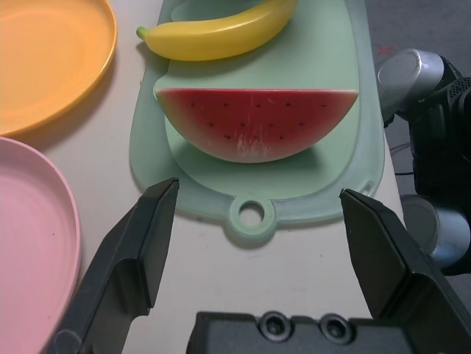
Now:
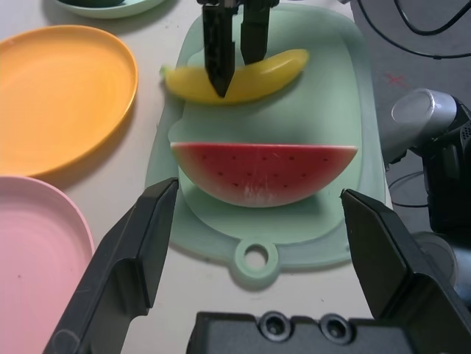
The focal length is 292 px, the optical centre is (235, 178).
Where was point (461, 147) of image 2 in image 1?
[447, 106]
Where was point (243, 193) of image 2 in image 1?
[236, 147]
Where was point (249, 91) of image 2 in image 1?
[238, 42]
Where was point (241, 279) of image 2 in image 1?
[236, 237]
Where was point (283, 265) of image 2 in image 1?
[280, 222]
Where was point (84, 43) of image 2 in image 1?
out of view
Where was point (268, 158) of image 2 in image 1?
[264, 105]
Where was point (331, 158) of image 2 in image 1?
[330, 104]
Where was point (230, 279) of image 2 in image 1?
[225, 237]
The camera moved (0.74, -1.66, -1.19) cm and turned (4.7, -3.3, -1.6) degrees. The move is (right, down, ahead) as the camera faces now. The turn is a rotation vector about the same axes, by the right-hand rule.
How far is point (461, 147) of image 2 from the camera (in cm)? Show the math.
Match in image 1: (447, 106)
Lens distortion: small
With the camera's turn undone = (447, 106) rotated by (-4.7, 3.3, 1.6) degrees = (472, 135)
Parallax in y = 135 - 147 = -12 px
Pixels from centre = 135 - 178 = -43 px
Depth = (focal length · move down - pixels from centre · move ahead) / parallax = (292 · (-1.66) - (-43) · (-1.19)) / (-12) = (-484.72 - 51.17) / (-12) = -535.89 / (-12) = 44.7 cm
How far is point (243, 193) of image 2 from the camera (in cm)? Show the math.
Match in image 1: (236, 147)
Lens distortion: small
With the camera's turn undone = (236, 147) rotated by (-4.7, 3.3, 1.6) degrees = (253, 171)
Parallax in y = 171 - 193 = -22 px
Pixels from centre = 171 - 178 = -7 px
Depth = (focal length · move down - pixels from centre · move ahead) / parallax = (292 · (-1.66) - (-7) · (-1.19)) / (-22) = (-484.72 - 8.33) / (-22) = -493.05 / (-22) = 22.4 cm
